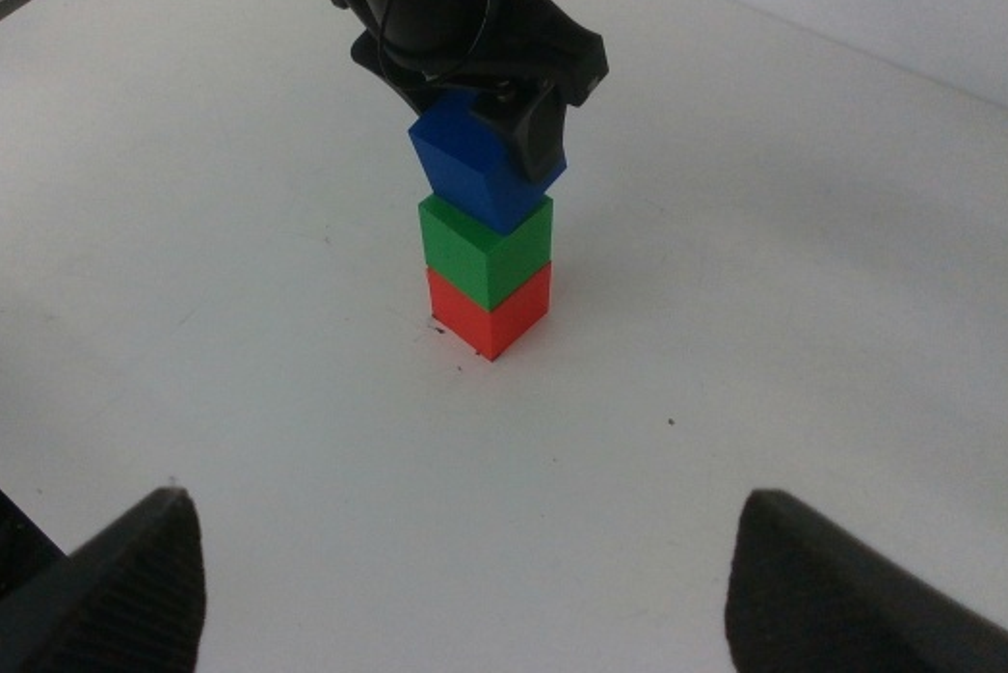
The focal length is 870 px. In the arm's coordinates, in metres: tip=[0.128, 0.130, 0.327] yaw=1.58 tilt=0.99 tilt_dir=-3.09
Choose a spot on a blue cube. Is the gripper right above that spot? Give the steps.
Blue cube: pixel (486, 162)
Going straight down, the gripper lands: below the picture
Offset right in the picture ≈ 0.013 m
Offset up in the picture ≈ 0.239 m
Picture right, in the arm's axes = (cos(yaw), sin(yaw)) = (cos(1.58), sin(1.58)) = (-0.009, 1.000)
Picture up, in the arm's axes = (-sin(yaw), cos(yaw)) = (-1.000, -0.009)
Move = offset right · picture right + offset up · picture up = 0.013 · (-0.009, 1.000) + 0.239 · (-1.000, -0.009) = (-0.239, 0.011) m
Target = tip + move = (0.128, 0.130) + (-0.239, 0.011) = (-0.111, 0.141) m
Distance to move = √((-0.239)² + 0.011²) = 0.239 m
Lined up (within 0.02 m)? 0.239 ≥ 0.02, so no
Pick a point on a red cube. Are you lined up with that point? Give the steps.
Red cube: pixel (486, 319)
Going straight down, the gripper lands: below the picture
Offset right in the picture ≈ 0.013 m
Offset up in the picture ≈ 0.239 m
Picture right, in the arm's axes = (cos(yaw), sin(yaw)) = (cos(1.58), sin(1.58)) = (-0.009, 1.000)
Picture up, in the arm's axes = (-sin(yaw), cos(yaw)) = (-1.000, -0.009)
Move = offset right · picture right + offset up · picture up = 0.013 · (-0.009, 1.000) + 0.239 · (-1.000, -0.009) = (-0.239, 0.011) m
Target = tip + move = (0.128, 0.130) + (-0.239, 0.011) = (-0.111, 0.141) m
Distance to move = √((-0.239)² + 0.011²) = 0.239 m
Lined up (within 0.02 m)? 0.239 ≥ 0.02, so no
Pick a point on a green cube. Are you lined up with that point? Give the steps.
Green cube: pixel (486, 247)
Going straight down, the gripper lands: below the picture
Offset right in the picture ≈ 0.013 m
Offset up in the picture ≈ 0.238 m
Picture right, in the arm's axes = (cos(yaw), sin(yaw)) = (cos(1.58), sin(1.58)) = (-0.009, 1.000)
Picture up, in the arm's axes = (-sin(yaw), cos(yaw)) = (-1.000, -0.009)
Move = offset right · picture right + offset up · picture up = 0.013 · (-0.009, 1.000) + 0.238 · (-1.000, -0.009) = (-0.238, 0.011) m
Target = tip + move = (0.128, 0.130) + (-0.238, 0.011) = (-0.110, 0.141) m
Distance to move = √((-0.238)² + 0.011²) = 0.238 m
Lined up (within 0.02 m)? 0.238 ≥ 0.02, so no
